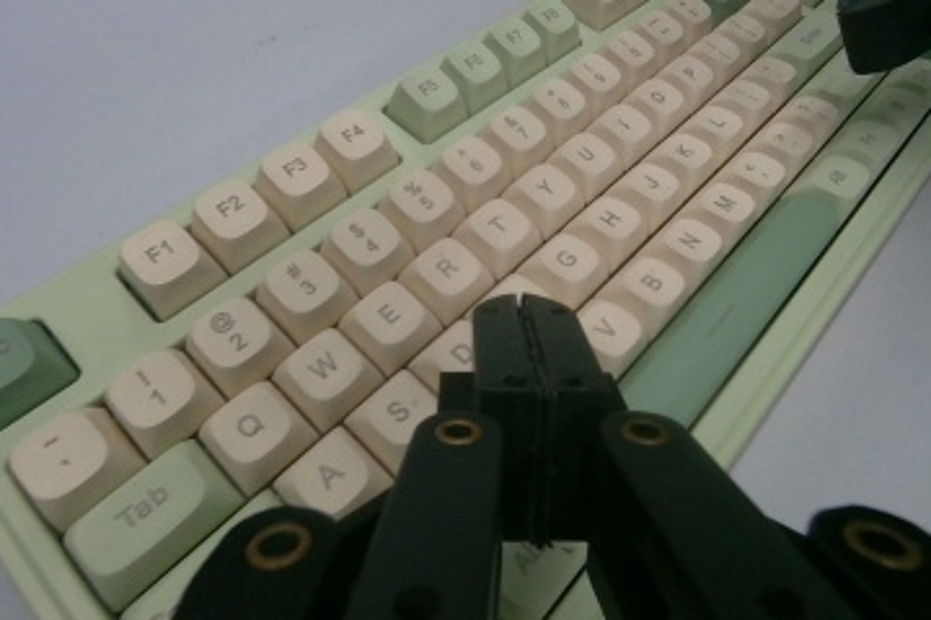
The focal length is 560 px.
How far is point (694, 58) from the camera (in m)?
0.188
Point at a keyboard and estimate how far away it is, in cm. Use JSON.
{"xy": [598, 161], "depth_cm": 16.0}
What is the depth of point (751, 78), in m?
0.187
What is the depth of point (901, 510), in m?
0.140
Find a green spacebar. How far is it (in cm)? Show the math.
Pixel: (671, 383)
Edge pixels: (707, 282), (762, 329)
Span in pixels = √((762 - 707)² + (329 - 282)²) = 72 px
Actual span ≈ 1.7 cm
Depth = focal length · actual span / span in pixels = 560 · 1.7 / 72 = 13.2 cm
